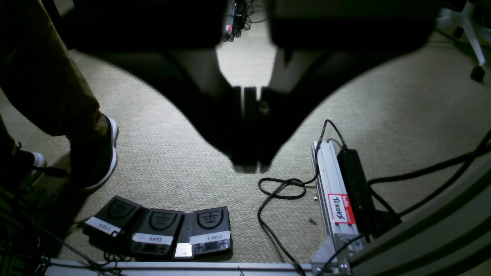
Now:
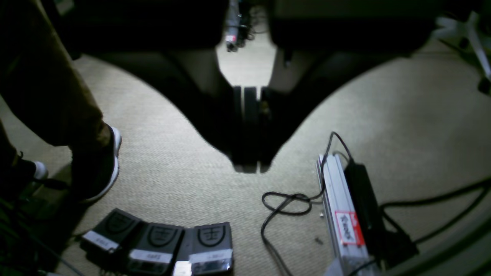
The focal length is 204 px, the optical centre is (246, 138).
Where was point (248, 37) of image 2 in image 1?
[245, 27]
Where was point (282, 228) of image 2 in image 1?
[278, 211]
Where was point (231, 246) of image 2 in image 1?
[229, 228]
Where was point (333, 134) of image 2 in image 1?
[327, 121]
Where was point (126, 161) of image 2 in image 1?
[124, 151]
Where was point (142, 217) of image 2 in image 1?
[142, 204]
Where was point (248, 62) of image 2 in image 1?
[243, 52]
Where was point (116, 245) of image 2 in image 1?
[118, 229]
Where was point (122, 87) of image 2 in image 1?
[117, 78]
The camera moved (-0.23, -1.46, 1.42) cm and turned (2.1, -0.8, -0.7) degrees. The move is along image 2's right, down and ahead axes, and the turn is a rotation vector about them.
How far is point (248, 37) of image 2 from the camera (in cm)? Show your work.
Match in image 1: (245, 27)
Lens distortion: small
Without the rotation = (245, 27) rotated by (-2.1, 0.8, 0.7) degrees = (249, 37)
Disparity in x = 249 - 248 = 1 px, too small to triangulate
Depth by eye: about 145.2 cm
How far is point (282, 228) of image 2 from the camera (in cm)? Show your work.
Match in image 1: (278, 211)
Lens distortion: small
Without the rotation = (278, 211) rotated by (-2.1, 0.8, 0.7) degrees = (280, 220)
Disparity in y = 220 - 228 = -8 px, too small to triangulate
Depth by eye: about 55.7 cm
